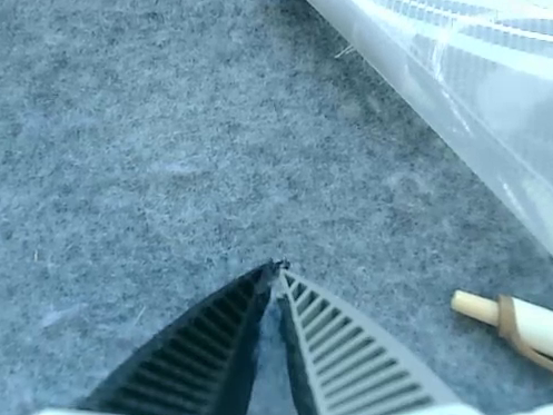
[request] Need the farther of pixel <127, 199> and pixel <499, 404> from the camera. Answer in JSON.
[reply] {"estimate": "pixel <127, 199>"}
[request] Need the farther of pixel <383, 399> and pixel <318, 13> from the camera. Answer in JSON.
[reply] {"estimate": "pixel <318, 13>"}
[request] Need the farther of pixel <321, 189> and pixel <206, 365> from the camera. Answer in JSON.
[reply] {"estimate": "pixel <321, 189>"}
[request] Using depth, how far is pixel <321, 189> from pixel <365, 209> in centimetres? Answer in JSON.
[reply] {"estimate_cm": 1.5}
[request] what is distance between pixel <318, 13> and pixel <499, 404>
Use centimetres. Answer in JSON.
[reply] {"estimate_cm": 13.4}
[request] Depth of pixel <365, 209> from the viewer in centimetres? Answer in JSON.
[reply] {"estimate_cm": 14.9}
